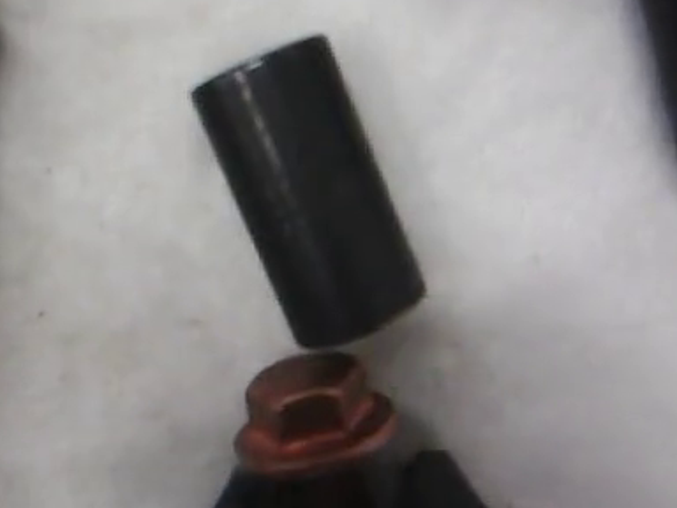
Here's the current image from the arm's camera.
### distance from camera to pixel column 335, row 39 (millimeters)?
102 mm.

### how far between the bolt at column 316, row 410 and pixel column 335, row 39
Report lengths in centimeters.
4.3 cm.

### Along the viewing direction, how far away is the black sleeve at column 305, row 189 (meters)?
0.087 m.

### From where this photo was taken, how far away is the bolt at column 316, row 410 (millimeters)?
96 mm.

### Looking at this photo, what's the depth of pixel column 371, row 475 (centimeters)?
11.1 cm.

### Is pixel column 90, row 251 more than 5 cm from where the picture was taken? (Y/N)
Y.

